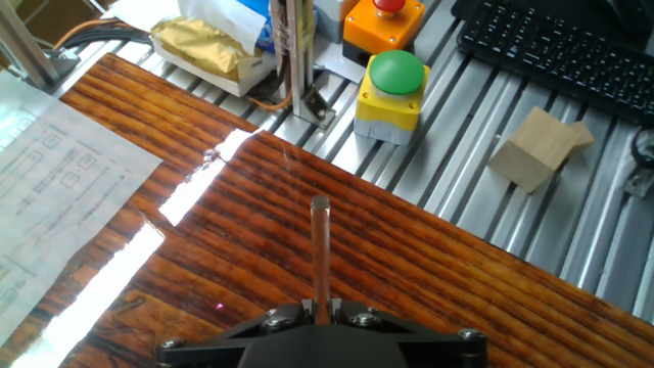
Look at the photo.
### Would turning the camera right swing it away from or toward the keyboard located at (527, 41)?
toward

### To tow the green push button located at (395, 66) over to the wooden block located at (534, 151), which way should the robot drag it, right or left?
right

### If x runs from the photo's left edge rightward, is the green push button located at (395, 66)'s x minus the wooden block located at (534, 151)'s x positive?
no

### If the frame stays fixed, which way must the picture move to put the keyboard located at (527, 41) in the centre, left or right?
left

